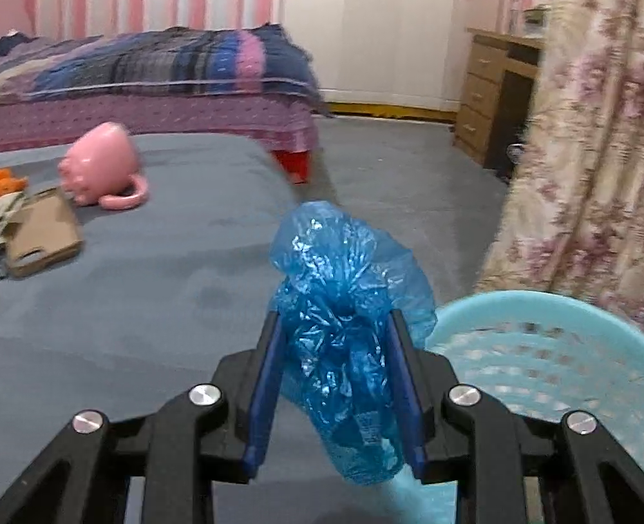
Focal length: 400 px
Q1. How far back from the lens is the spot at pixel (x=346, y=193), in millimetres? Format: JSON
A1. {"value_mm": 1594}

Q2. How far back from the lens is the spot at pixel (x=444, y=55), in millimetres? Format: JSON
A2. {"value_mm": 2440}

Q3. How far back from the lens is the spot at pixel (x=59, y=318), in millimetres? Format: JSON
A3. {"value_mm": 240}

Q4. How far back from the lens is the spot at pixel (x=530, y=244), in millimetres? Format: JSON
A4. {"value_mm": 751}

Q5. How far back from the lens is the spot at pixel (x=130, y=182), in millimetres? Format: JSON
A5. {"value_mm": 389}

